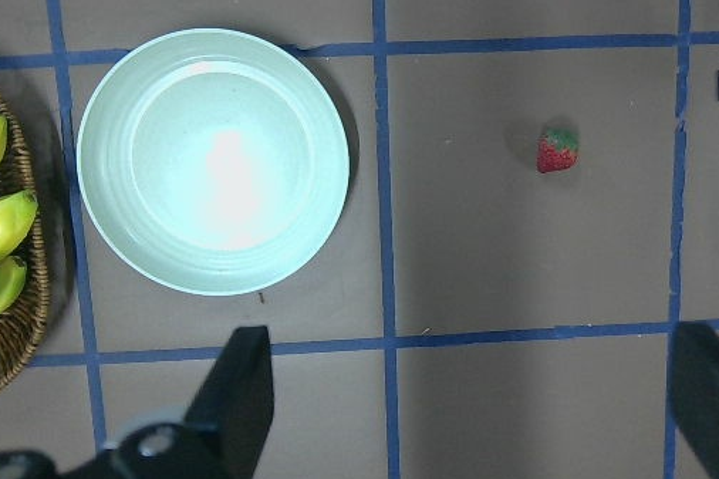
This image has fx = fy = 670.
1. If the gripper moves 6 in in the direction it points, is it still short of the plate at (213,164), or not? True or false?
true
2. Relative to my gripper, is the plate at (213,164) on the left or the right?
left
